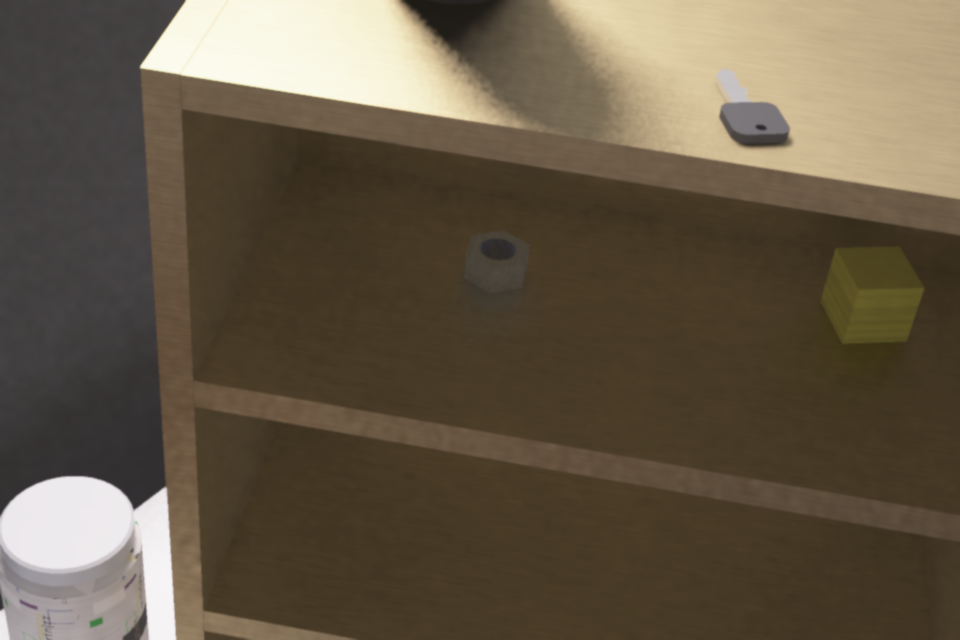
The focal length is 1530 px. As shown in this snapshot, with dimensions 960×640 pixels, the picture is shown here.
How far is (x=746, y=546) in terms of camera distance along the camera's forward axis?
2.476 ft

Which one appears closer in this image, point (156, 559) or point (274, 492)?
point (274, 492)

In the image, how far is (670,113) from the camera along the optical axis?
0.528 m

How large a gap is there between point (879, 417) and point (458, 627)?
21.4cm

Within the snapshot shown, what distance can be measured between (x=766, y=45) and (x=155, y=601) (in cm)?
66.8

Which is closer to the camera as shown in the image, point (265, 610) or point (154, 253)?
point (154, 253)

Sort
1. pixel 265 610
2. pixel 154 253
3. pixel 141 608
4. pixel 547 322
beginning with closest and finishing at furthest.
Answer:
1. pixel 154 253
2. pixel 547 322
3. pixel 265 610
4. pixel 141 608

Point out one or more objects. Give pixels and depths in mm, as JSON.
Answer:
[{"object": "jar", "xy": [72, 563], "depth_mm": 890}, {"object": "nut", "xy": [496, 261], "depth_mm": 664}]

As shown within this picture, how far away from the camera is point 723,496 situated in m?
0.599

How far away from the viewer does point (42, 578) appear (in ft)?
2.915

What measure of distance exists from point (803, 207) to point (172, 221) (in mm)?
226

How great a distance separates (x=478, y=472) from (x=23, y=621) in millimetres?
322

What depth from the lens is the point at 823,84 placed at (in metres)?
0.553

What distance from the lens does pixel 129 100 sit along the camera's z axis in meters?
1.103

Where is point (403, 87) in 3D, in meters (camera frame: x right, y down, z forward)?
(-0.026, -0.080, 0.526)

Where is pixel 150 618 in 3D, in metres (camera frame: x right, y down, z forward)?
(-0.227, 0.206, 1.056)

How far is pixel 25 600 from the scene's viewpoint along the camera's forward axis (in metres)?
0.901

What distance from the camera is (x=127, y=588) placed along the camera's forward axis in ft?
3.025
